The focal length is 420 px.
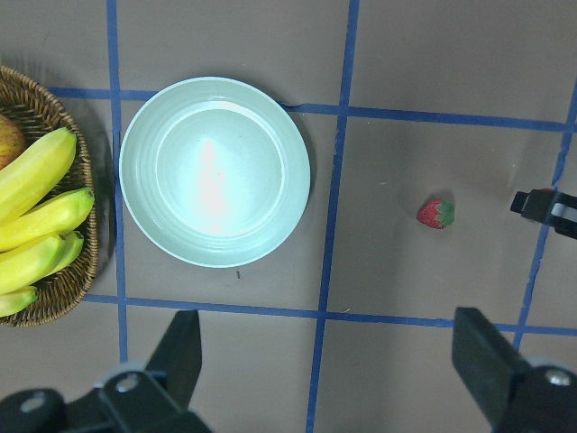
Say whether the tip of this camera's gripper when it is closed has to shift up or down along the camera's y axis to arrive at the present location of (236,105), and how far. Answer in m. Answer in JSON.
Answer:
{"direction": "up", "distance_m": 0.149}

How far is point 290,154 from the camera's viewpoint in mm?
437

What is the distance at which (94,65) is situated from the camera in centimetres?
43.1

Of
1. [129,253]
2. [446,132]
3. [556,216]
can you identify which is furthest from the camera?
[129,253]

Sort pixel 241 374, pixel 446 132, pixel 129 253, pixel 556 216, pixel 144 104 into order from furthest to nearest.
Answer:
pixel 241 374 > pixel 129 253 > pixel 446 132 > pixel 144 104 > pixel 556 216

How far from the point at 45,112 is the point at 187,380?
0.40 meters

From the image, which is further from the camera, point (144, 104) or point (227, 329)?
point (227, 329)

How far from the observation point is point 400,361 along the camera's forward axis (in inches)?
20.34

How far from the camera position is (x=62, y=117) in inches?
16.08

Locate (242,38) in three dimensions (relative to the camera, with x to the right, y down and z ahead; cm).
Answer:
(-5.3, -17.8, 42.3)

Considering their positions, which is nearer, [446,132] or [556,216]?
[556,216]

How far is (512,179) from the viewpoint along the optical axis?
456 mm

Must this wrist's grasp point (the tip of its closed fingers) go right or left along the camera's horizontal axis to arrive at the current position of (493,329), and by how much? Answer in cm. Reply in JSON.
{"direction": "right", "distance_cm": 4.7}

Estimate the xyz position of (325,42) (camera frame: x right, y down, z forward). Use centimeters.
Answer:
(3.0, -17.3, 42.3)

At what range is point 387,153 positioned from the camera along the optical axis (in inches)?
17.74

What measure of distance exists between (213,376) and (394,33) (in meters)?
0.45

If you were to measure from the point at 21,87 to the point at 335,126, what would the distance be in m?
0.32

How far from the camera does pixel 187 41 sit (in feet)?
1.39

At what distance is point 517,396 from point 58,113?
0.45m

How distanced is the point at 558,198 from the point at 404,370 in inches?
11.44

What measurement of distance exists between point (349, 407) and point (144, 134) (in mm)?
409

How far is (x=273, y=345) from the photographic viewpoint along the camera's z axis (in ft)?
1.68

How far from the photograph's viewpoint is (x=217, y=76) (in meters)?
0.43

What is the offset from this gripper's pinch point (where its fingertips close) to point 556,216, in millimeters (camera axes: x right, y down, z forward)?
(191, -37, 168)

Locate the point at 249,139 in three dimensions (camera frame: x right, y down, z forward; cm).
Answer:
(-4.9, -7.9, 44.1)

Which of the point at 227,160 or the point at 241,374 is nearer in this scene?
the point at 227,160

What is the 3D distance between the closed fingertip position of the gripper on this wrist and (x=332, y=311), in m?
0.35
